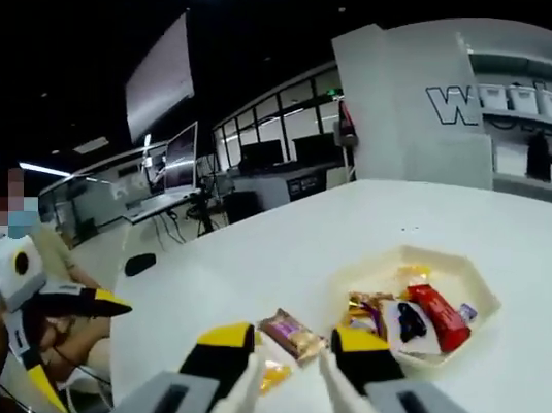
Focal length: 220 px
Prompt: the brown packet at (293, 335) further than 10cm from cam
Response: yes

Prompt: What's the depth of the spot at pixel (367, 159) in this frame? Give it in centimeters. No need to be exact.
Response: The spot at pixel (367, 159) sits about 239cm away.

Prompt: Quick one: depth of the spot at pixel (154, 346)? Give it in centimeters. No need to be exact.
Response: Depth: 21cm.

